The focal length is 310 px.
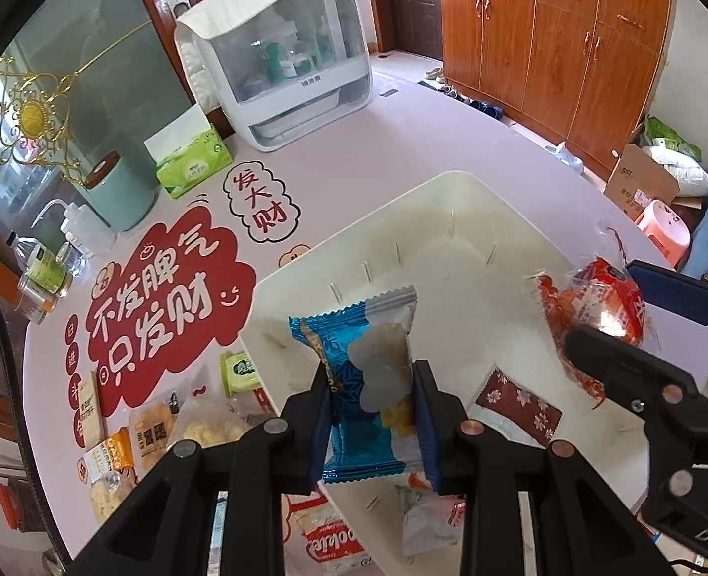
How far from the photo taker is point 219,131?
50.8 cm

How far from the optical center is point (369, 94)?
476 mm

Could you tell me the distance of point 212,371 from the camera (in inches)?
11.71

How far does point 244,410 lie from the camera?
0.271m

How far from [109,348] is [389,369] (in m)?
0.455

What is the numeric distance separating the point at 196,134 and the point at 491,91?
72.87 inches

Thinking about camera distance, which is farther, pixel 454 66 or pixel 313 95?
pixel 454 66

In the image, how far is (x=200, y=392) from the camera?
0.945 feet

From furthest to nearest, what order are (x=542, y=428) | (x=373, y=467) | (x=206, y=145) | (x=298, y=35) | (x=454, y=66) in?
(x=454, y=66), (x=206, y=145), (x=298, y=35), (x=542, y=428), (x=373, y=467)

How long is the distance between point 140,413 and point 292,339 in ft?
0.631

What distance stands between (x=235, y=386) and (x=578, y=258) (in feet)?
1.304

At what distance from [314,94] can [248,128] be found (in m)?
0.116

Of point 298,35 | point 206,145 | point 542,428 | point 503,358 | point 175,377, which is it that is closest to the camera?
point 542,428

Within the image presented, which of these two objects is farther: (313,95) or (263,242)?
(313,95)

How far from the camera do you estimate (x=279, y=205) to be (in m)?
0.398

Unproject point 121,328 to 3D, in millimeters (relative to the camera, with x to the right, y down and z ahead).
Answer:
(-345, 58, 353)

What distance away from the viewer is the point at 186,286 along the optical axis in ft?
1.189

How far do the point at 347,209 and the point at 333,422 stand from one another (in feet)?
1.019

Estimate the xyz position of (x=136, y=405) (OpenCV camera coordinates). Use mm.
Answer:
(-275, 145, 291)

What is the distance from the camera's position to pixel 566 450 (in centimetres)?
5.7

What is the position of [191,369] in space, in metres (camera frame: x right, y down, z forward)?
(-0.186, 0.091, 0.303)

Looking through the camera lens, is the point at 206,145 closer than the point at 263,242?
No

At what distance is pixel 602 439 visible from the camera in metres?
0.186
